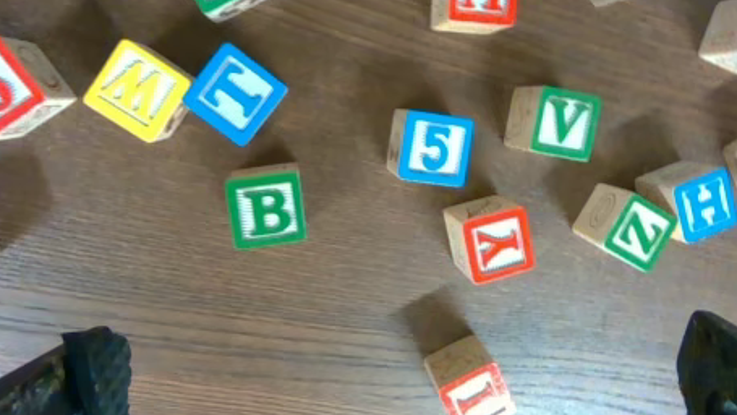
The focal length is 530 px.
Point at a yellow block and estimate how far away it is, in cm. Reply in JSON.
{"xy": [140, 85], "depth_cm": 20.5}
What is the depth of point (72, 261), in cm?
23.8
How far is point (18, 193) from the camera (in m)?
0.230
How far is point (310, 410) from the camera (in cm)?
26.6
